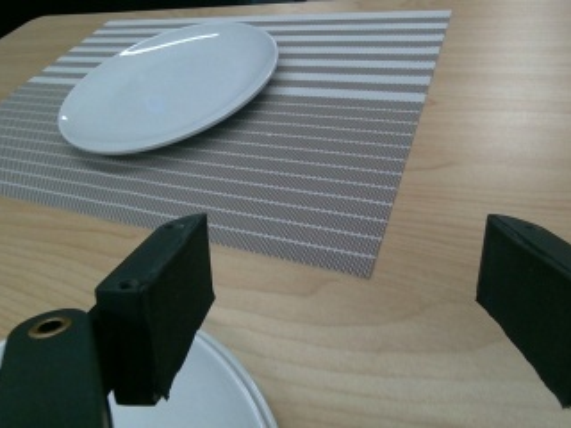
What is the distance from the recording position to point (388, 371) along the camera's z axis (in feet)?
0.546

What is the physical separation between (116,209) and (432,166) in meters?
0.215

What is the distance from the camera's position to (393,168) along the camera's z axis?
0.796ft

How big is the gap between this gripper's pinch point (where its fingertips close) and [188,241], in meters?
0.046

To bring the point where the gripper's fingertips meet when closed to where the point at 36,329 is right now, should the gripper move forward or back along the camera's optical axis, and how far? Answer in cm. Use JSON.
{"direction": "back", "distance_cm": 4.6}

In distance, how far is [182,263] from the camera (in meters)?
0.081

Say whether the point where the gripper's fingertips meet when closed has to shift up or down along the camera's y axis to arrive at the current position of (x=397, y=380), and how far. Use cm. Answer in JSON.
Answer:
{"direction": "down", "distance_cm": 6.5}

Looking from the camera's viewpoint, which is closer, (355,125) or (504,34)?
(355,125)

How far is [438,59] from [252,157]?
0.174m

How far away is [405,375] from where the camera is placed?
16.3 centimetres

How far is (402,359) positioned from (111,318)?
0.137 metres

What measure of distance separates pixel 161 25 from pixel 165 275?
19.84 inches

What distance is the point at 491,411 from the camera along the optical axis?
14.7cm

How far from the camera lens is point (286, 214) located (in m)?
0.239

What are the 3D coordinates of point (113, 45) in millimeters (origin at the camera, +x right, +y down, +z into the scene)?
(-207, -204, 483)

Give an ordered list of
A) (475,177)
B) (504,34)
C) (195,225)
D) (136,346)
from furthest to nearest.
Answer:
(504,34)
(475,177)
(195,225)
(136,346)

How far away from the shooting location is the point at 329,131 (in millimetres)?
281

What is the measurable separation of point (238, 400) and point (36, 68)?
1.642 ft

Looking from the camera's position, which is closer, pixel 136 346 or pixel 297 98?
pixel 136 346

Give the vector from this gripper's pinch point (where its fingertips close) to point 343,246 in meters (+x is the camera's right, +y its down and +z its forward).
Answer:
(0.015, 0.012, 0.102)

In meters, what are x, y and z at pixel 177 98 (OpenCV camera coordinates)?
(-0.097, -0.105, 0.360)

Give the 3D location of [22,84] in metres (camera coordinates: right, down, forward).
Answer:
(-0.300, -0.148, 0.463)

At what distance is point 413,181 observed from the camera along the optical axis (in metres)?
0.232

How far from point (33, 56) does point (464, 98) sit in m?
0.530

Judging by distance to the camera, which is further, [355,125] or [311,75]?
[311,75]

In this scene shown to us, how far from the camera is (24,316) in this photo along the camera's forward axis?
0.237 metres

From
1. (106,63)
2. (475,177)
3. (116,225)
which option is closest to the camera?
(475,177)
